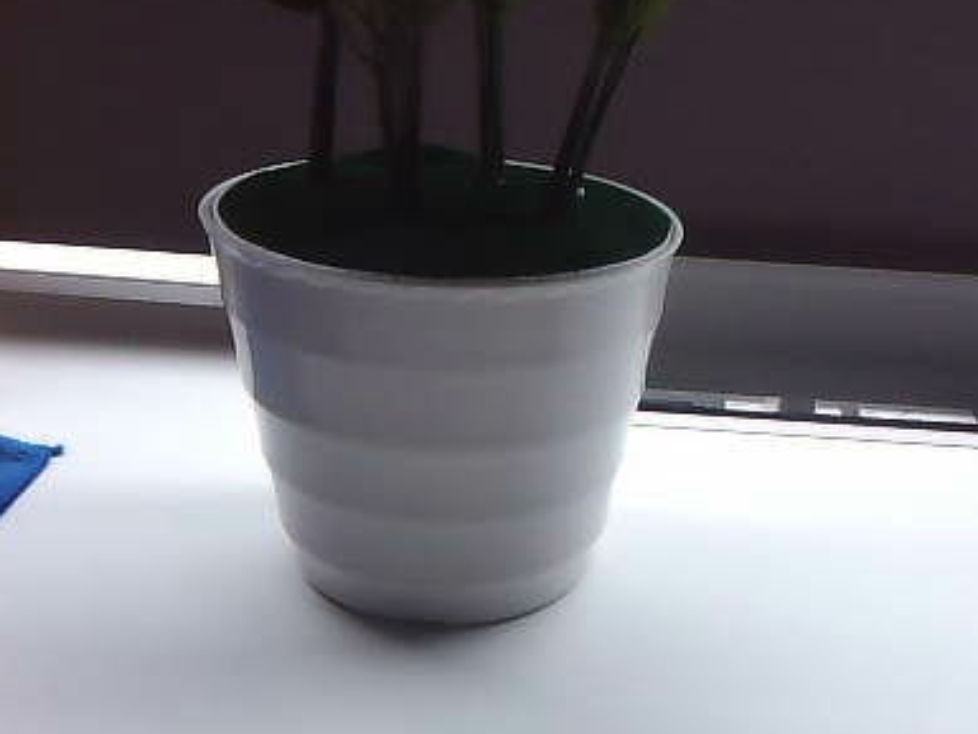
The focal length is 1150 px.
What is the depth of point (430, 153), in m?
0.41
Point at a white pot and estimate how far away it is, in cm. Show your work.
Location: (443, 420)
Endpoints: (253, 398), (634, 406)
Span in the image = √((634 - 253)² + (406 - 398)²) = 381 px
Physical span ≈ 12.5 cm
Distance = focal length × physical span / span in the image = 1150 × 12.5 / 381 = 37.7 cm
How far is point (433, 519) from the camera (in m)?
0.37
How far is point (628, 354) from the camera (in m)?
0.37
